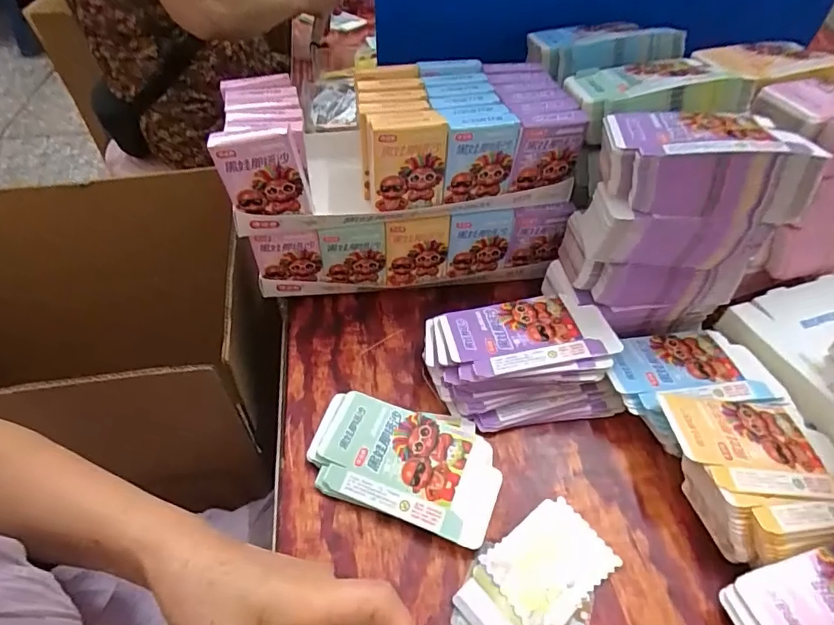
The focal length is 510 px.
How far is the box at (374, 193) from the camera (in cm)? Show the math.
Endpoints: (208, 151), (586, 121)
True span ≈ 40.9 cm
Span in pixels = √((586 − 208)² + (151 − 121)²) = 379 px
Distance from the camera = focal length × true span / span in pixels = 510 × 40.9 / 379 = 55.0 cm
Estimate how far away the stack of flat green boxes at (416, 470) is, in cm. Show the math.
Endpoints: (317, 428), (497, 498)
True span ≈ 16.2 cm
Span in pixels = √((497 − 317)² + (498 − 428)²) = 193 px
Distance from the camera = focal length × true span / span in pixels = 510 × 16.2 / 193 = 42.8 cm
